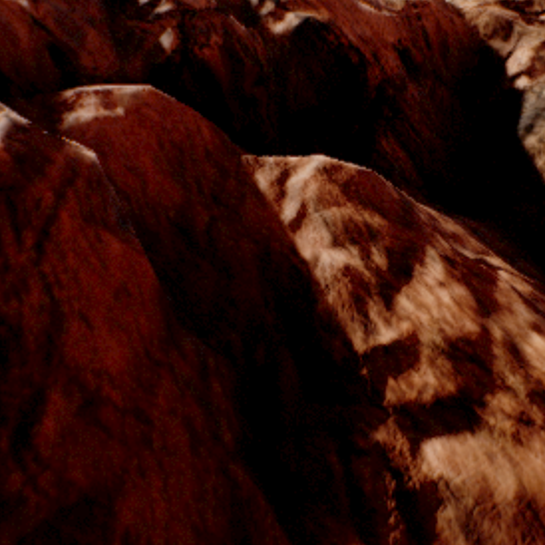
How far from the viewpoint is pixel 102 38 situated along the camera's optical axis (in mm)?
11530

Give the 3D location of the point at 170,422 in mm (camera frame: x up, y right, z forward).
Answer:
(-1320, -862, 5990)

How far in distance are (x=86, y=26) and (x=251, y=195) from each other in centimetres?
468

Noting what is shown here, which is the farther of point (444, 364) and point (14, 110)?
point (14, 110)

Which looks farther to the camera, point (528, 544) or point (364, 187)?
point (364, 187)

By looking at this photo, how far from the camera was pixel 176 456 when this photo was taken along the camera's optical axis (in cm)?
583

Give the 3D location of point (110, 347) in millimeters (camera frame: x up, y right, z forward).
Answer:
(-615, -1330, 5769)

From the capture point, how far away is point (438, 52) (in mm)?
16287

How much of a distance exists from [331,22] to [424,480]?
1047 cm

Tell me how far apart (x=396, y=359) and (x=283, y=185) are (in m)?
3.43

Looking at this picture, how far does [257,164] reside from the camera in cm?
980

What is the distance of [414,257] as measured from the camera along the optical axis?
8.33m

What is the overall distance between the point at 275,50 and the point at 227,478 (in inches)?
378

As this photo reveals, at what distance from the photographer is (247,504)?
584 cm

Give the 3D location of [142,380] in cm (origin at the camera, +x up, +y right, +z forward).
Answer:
(-94, -110, 595)

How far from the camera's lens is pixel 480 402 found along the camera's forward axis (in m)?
6.57

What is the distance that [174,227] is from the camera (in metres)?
8.50

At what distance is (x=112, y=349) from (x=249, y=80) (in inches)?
326

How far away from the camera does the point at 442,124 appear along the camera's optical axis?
15.4 m

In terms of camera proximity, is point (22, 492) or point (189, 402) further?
point (189, 402)

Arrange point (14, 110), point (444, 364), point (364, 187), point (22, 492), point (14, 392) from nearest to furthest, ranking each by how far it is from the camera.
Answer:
point (22, 492) → point (14, 392) → point (444, 364) → point (14, 110) → point (364, 187)

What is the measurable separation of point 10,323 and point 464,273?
5.55 meters

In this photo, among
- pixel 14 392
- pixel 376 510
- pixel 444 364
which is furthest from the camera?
pixel 444 364
